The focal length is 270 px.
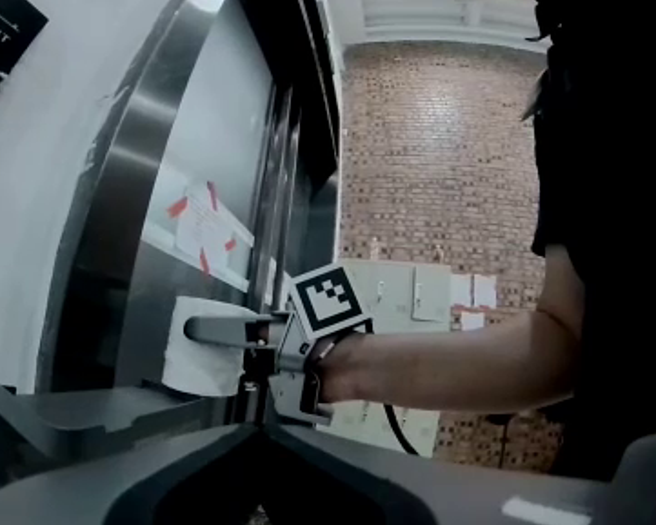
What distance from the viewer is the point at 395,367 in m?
0.25

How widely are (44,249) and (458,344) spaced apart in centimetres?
39.2

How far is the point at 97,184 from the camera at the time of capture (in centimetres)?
19.4

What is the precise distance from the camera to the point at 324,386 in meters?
0.26

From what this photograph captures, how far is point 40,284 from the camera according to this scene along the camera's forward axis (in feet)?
0.51

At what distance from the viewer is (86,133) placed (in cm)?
20.2

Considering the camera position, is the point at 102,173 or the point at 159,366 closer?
the point at 102,173

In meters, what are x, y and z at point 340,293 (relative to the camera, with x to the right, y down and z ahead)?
(0.012, 0.029, 0.259)

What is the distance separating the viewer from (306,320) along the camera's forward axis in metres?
0.25

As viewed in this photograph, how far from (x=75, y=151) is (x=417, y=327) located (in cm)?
229.0

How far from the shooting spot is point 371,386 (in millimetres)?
249

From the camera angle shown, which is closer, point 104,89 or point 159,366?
point 104,89

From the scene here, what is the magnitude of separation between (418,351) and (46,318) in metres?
0.34

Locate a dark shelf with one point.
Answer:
(68, 413)

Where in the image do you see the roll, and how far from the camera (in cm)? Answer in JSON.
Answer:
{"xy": [200, 347], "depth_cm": 25.3}

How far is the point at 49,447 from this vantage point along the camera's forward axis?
77mm

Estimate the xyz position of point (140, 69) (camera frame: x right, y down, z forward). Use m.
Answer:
(-0.199, -0.233, 0.239)

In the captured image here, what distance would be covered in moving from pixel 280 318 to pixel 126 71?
0.34m
